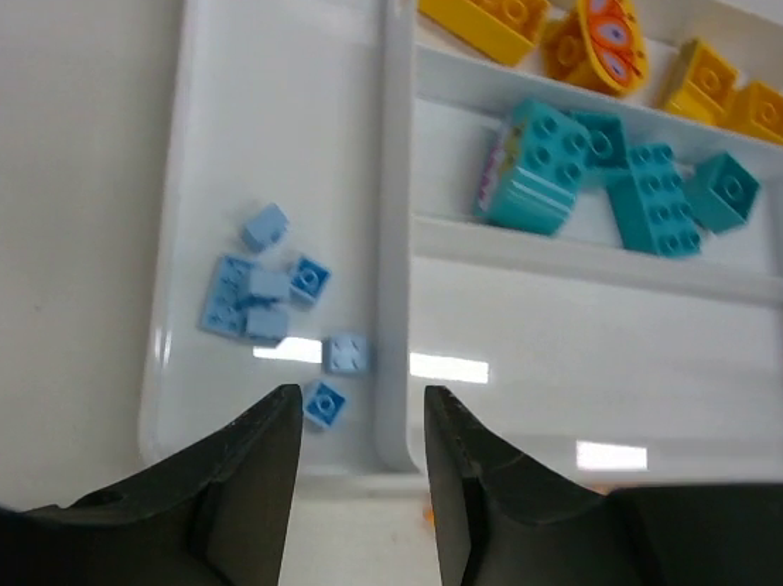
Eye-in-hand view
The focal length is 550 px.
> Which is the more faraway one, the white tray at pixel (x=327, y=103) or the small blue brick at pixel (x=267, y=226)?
The white tray
